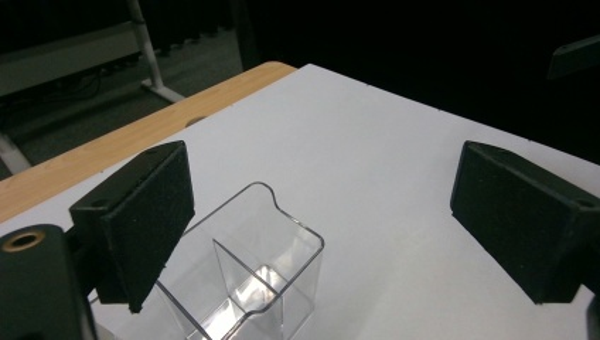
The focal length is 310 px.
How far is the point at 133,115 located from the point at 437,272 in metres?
1.765

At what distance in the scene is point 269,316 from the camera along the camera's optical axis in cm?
16.6

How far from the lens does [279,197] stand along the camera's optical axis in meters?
0.335

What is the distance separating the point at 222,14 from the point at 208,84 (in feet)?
3.192

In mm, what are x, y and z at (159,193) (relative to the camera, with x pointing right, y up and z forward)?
(-36, -6, 77)

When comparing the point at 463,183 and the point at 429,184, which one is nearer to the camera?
the point at 463,183

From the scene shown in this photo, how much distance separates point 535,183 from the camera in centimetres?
6.9

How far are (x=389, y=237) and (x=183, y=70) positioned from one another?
6.916ft

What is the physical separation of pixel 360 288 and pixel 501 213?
20.3cm

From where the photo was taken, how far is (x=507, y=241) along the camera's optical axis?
0.078 meters

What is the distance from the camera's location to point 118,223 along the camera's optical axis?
61 mm

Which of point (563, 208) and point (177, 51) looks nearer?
point (563, 208)

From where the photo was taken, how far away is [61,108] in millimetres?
1696

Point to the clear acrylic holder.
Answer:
(248, 276)

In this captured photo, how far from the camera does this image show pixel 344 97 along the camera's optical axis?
1.625 ft

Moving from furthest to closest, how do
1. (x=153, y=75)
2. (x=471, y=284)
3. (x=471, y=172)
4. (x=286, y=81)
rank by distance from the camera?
(x=153, y=75) → (x=286, y=81) → (x=471, y=284) → (x=471, y=172)

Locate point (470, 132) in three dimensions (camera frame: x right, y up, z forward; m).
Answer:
(0.239, 0.053, 0.429)

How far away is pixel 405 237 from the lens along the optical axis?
30.0cm
